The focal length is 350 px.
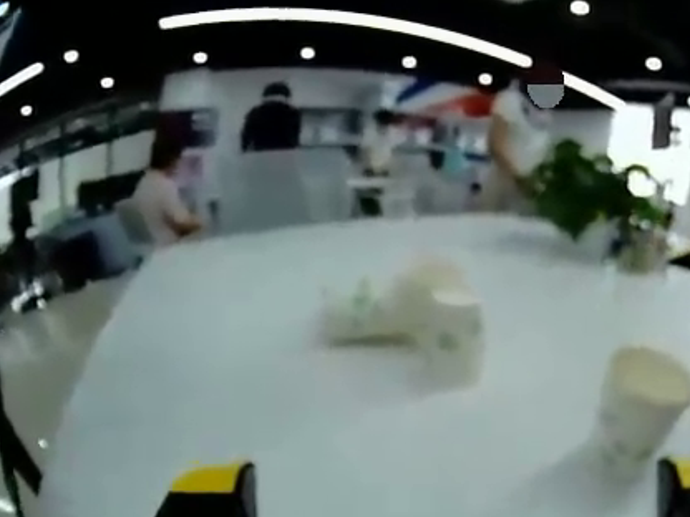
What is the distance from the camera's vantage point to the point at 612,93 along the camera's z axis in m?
4.074

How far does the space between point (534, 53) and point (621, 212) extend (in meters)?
4.782

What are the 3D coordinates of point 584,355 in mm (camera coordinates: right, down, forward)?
(278, 110, 334)

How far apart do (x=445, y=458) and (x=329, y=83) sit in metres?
5.419

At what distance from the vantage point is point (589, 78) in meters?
3.982

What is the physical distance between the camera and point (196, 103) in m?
4.426

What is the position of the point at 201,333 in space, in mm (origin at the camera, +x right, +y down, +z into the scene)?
(-202, 92, 451)

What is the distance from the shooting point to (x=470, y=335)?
0.297 metres

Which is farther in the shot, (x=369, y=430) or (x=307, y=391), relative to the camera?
(x=307, y=391)

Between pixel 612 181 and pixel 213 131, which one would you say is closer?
pixel 612 181

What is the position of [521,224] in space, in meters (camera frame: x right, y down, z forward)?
(0.626, -0.138, 1.162)

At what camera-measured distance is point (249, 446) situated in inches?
9.91

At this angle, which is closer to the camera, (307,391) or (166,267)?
(307,391)

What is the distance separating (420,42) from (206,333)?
583.0cm

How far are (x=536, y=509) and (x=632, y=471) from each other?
0.253 ft

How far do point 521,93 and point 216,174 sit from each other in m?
1.367

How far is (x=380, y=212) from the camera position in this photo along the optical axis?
2960 mm

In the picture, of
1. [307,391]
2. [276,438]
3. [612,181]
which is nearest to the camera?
[276,438]

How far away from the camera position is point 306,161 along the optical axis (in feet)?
3.827

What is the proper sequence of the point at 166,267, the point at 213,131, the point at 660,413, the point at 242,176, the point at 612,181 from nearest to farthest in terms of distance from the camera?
the point at 660,413 → the point at 612,181 → the point at 166,267 → the point at 242,176 → the point at 213,131

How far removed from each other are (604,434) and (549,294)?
399 mm

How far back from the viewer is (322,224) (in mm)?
1158

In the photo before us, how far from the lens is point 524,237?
3.125 ft
